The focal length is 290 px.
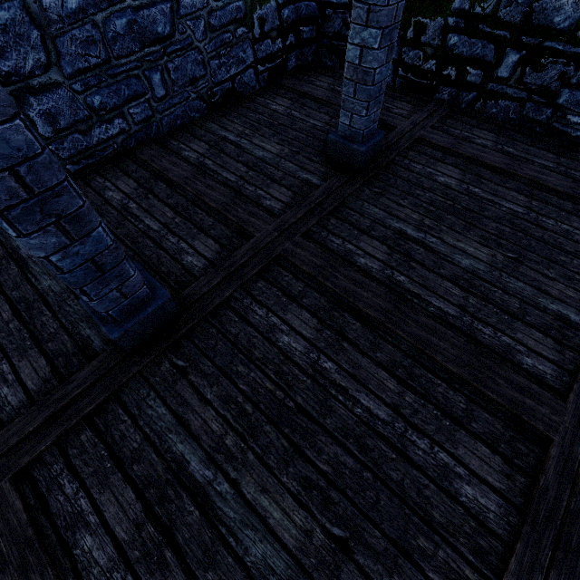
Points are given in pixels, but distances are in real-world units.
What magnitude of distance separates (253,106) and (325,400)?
15.9 ft

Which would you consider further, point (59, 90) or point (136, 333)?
point (59, 90)

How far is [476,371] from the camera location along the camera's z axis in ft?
7.62

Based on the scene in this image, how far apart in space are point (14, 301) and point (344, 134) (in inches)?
157

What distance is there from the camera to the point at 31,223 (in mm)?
1441

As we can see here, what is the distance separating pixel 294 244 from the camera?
312cm

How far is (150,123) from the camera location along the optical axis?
13.9 ft

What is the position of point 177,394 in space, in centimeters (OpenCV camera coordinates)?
(-89, 83, 229)

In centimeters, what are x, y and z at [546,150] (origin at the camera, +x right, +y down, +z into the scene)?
(360, -196, 408)

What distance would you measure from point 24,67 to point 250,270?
3.17 metres

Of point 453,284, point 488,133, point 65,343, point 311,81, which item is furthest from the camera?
point 311,81

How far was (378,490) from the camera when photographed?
1.92 metres

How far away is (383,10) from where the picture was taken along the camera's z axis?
101 inches

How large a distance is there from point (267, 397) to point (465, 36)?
563 centimetres

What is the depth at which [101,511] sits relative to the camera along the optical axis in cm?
188

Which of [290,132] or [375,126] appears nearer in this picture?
[375,126]

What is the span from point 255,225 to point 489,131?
155 inches

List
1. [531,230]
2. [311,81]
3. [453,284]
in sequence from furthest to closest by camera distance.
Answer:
[311,81] → [531,230] → [453,284]

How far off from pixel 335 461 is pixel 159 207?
3.25m

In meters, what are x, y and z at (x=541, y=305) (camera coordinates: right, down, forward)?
(2.33, 0.15, 2.68)

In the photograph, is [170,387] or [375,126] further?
[375,126]

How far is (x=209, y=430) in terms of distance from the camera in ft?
7.03

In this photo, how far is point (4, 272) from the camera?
2.99 m
